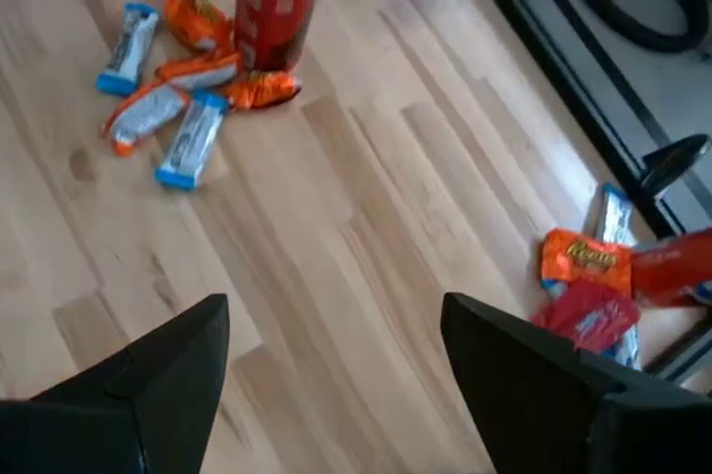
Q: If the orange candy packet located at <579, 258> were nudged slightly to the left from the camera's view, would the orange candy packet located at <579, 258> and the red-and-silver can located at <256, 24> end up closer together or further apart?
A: Closer together.
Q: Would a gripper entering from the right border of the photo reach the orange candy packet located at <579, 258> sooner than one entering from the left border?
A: Yes.
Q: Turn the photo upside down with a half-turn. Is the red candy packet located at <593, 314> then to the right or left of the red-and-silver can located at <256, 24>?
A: Left.
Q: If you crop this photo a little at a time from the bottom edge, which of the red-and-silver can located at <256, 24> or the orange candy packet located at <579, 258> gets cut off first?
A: The orange candy packet.
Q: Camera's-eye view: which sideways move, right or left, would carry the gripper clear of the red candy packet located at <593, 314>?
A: Left.
